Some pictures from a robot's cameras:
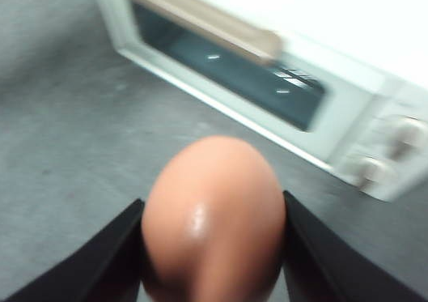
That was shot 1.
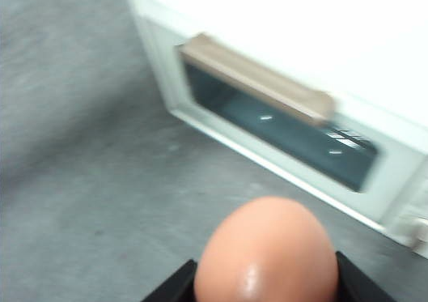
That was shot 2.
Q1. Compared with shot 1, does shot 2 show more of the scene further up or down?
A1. up

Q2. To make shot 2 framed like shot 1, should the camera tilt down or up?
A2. down

